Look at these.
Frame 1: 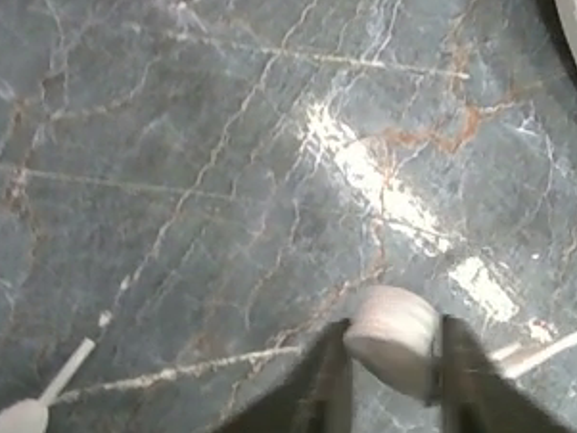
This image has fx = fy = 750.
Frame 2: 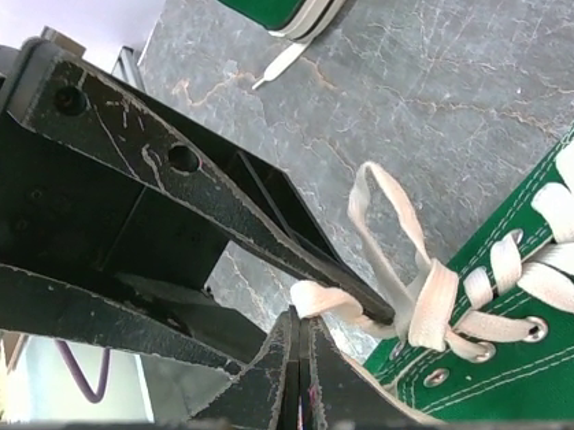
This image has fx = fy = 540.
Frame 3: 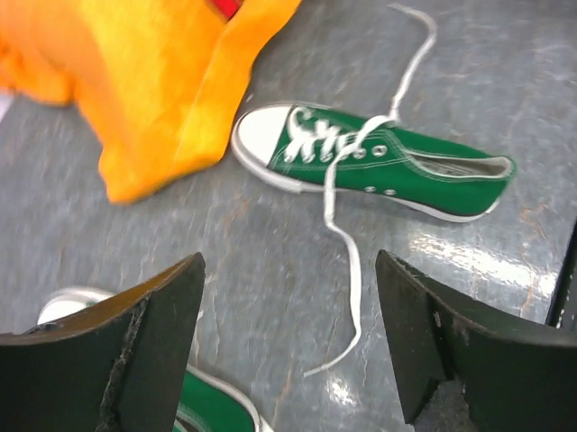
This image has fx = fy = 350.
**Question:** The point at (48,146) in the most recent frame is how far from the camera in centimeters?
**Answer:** Around 46.4cm.

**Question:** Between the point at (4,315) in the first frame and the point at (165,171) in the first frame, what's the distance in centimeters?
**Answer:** Roughly 4.9cm.

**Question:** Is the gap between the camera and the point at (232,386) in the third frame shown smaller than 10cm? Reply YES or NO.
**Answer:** NO

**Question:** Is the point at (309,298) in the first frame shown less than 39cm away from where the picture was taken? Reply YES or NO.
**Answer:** YES

